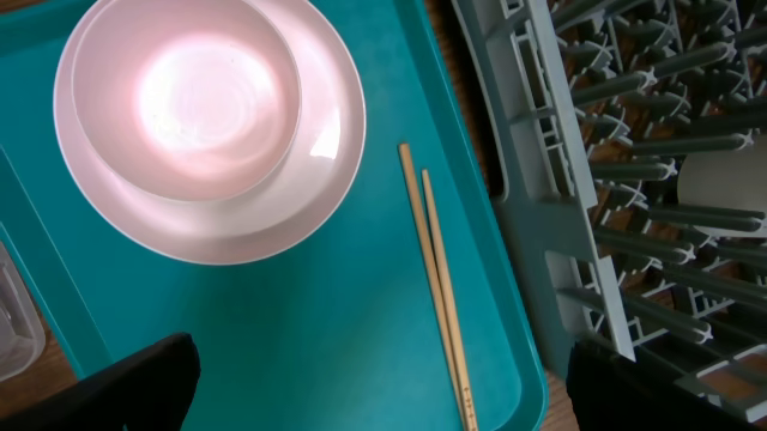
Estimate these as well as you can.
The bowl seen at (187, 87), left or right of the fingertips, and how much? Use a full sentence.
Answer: In the left-right direction, the bowl seen at (187, 87) is displaced from the claw by 5.0 inches to the left.
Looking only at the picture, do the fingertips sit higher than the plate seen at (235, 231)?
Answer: No.
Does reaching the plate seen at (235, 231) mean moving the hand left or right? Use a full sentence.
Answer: To grasp the plate seen at (235, 231), the jaws have to slide left.
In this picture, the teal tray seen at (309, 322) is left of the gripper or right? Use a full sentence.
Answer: The teal tray seen at (309, 322) is positioned to the gripper's left.
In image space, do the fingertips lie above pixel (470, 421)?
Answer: Yes.
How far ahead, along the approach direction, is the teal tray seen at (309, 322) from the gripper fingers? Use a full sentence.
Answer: In the gripper's forward direction, the gap from the tips to the teal tray seen at (309, 322) measures 5.9 inches.
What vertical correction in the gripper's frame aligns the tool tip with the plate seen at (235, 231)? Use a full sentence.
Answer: The up/down offset of the plate seen at (235, 231) from the tool axis, in the tool frame, is 2.1 inches down.
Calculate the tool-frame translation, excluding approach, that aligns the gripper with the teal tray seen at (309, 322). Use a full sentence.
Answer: To line the gripper up with the teal tray seen at (309, 322) in its own frame, it should move 2.1 inches to the left and 4.8 inches down.
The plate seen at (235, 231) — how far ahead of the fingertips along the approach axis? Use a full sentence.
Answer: The approach depth from the fingertips to the plate seen at (235, 231) is about 6.4 inches.
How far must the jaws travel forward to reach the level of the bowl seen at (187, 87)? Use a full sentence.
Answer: The along-axis distance from the fingertips to the bowl seen at (187, 87) works out to 7.5 inches.
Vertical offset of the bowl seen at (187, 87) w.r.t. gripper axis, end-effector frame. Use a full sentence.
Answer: Relative to where the jaws point in the wrist view, the bowl seen at (187, 87) is 1.5 inches up.
